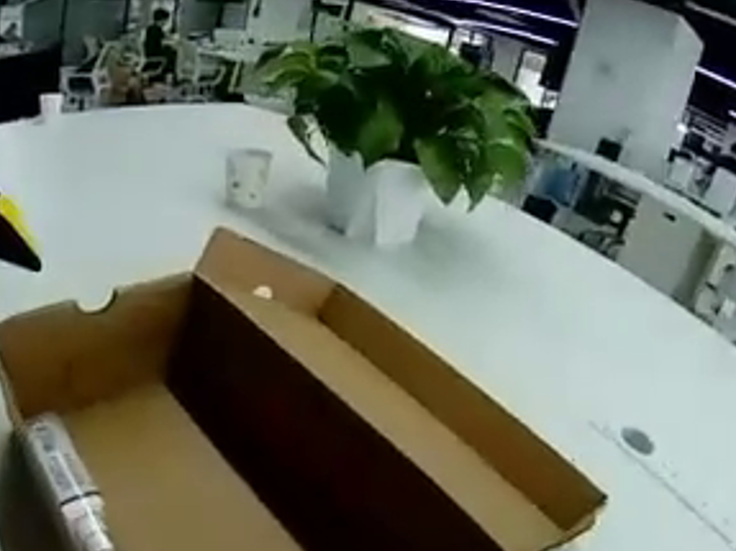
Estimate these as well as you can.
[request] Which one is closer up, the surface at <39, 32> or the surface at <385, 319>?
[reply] The surface at <385, 319> is nearer.
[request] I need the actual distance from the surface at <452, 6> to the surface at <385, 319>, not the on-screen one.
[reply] Somewhere around 21.4 ft.
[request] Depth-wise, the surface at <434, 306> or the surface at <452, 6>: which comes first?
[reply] The surface at <434, 306>, I think.
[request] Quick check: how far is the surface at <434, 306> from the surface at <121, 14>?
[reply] I'd say 20.5 ft.
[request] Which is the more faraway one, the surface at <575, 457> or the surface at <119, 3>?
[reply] The surface at <119, 3> is more distant.
